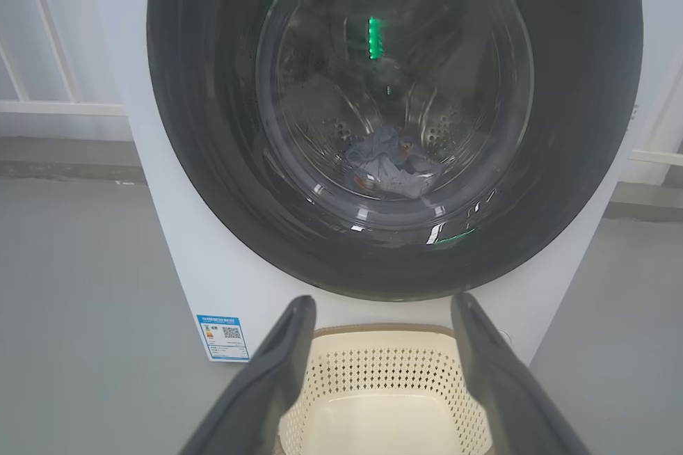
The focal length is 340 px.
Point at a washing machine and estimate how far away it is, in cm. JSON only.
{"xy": [384, 141], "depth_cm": 52.4}
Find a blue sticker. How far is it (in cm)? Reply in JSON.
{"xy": [221, 328], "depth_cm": 55.0}
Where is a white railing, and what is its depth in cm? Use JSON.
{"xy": [69, 106], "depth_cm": 99.7}
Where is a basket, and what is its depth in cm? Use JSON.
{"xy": [384, 439], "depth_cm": 52.4}
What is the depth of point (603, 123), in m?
0.330
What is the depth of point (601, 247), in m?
1.098
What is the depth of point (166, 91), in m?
0.317
